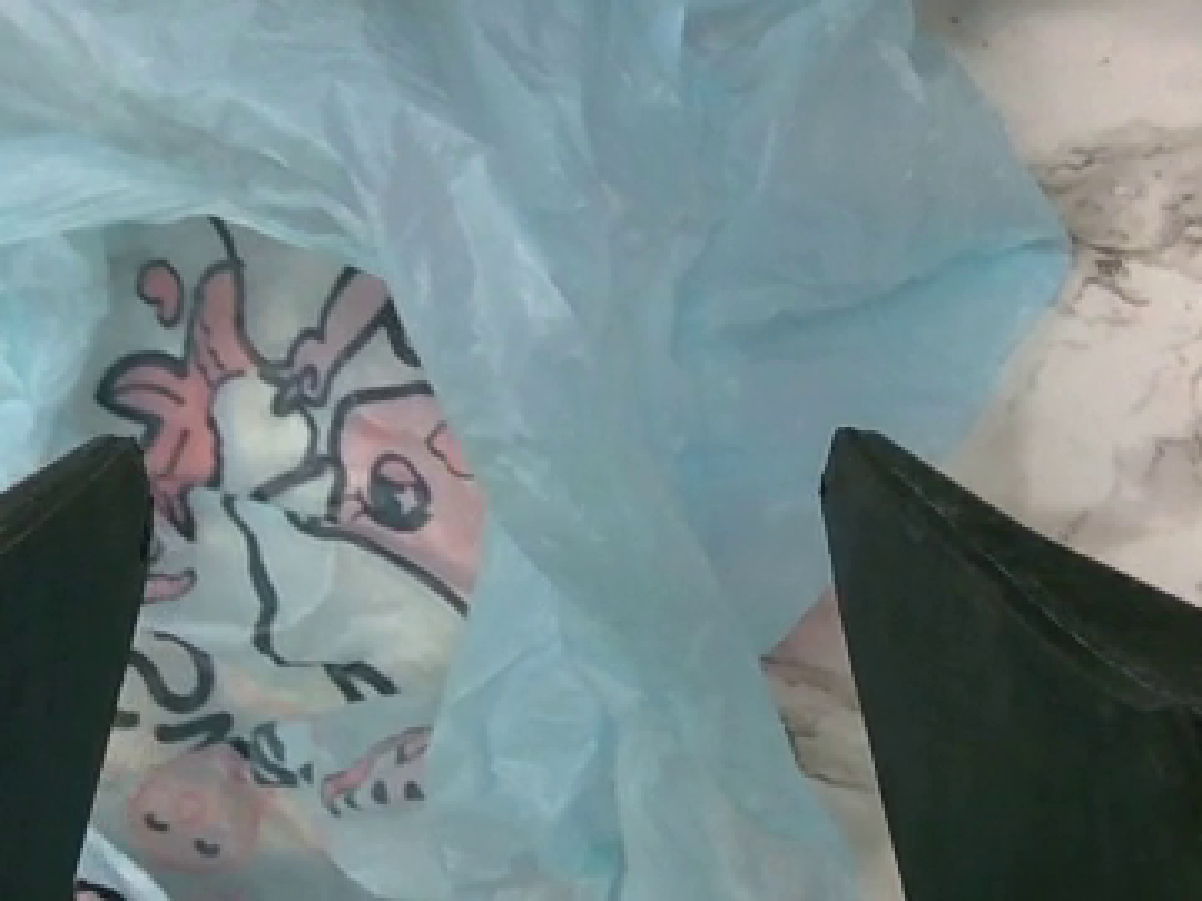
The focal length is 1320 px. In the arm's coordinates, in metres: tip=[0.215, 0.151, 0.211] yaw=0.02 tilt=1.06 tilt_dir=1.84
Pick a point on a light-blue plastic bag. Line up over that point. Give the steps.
Light-blue plastic bag: at (686, 211)
Where the gripper would land: (778, 466)
Offset right in the picture ≈ -0.007 m
Offset up in the picture ≈ 0.048 m
Picture right, in the arm's axes = (cos(yaw), sin(yaw)) = (cos(0.02), sin(0.02)) = (1.000, 0.020)
Picture up, in the arm's axes = (-sin(yaw), cos(yaw)) = (-0.020, 1.000)
Move = offset right * picture right + offset up * picture up = -0.007 * (1.000, 0.020) + 0.048 * (-0.020, 1.000) = (-0.008, 0.048) m
Goal = tip + move = (0.215, 0.151) + (-0.008, 0.048) = (0.207, 0.199) m
Length of the move = sqrt((-0.008)^2 + 0.048^2) = 0.049 m
Already lined up (within 0.02 m)? 0.049 >= 0.02, so no
